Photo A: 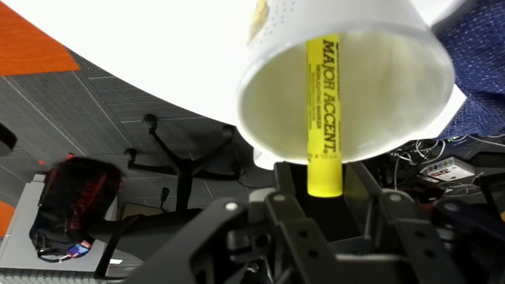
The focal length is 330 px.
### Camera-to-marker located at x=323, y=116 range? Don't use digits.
sixteen centimetres

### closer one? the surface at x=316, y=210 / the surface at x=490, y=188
the surface at x=316, y=210

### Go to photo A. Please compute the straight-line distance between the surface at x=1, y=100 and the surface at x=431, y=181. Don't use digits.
two hundred thirty-six centimetres

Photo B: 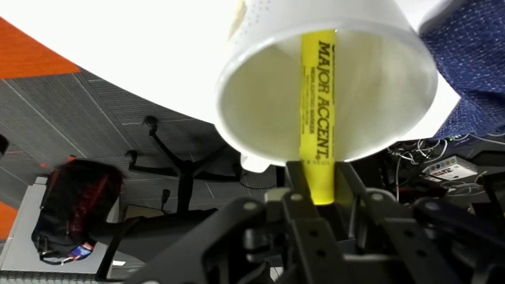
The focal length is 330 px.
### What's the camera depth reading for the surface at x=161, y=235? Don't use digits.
one hundred thirty centimetres

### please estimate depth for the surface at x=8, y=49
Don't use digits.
one hundred nineteen centimetres

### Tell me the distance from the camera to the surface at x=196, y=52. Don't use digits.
twenty-two centimetres

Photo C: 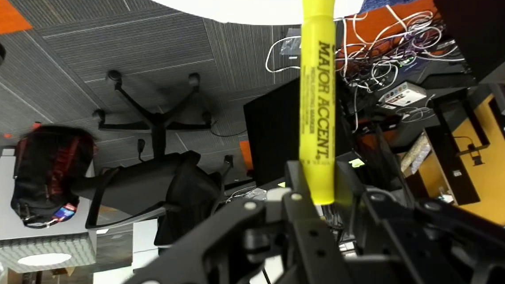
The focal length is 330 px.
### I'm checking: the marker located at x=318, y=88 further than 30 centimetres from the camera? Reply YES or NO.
NO

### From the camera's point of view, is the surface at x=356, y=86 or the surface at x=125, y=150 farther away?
the surface at x=125, y=150

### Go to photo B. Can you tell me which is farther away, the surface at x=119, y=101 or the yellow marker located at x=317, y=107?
the surface at x=119, y=101

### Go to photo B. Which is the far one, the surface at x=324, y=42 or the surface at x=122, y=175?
the surface at x=122, y=175

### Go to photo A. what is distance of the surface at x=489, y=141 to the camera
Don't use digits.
one hundred seventy centimetres

